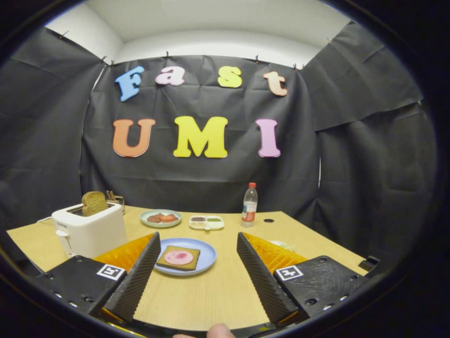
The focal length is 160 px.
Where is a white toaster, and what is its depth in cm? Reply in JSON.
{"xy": [90, 234], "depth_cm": 23.7}
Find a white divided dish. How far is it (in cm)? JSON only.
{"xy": [208, 225], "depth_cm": 65.5}
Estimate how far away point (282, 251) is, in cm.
9.3
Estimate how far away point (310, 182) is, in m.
0.961
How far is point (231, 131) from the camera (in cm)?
104.0
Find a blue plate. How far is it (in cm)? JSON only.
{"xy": [175, 241], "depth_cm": 46.7}
